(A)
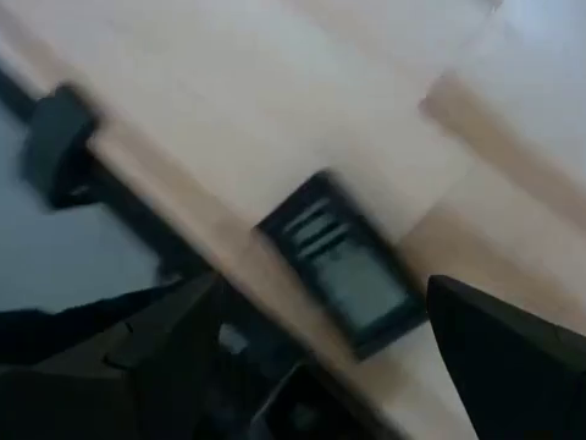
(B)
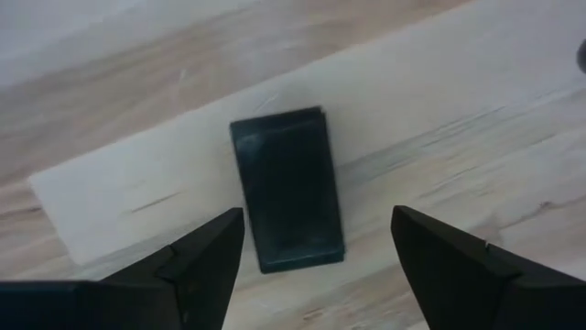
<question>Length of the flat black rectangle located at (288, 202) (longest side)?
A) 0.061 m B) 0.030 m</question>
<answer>A</answer>
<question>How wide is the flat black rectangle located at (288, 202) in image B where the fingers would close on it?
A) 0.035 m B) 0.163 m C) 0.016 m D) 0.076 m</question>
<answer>A</answer>
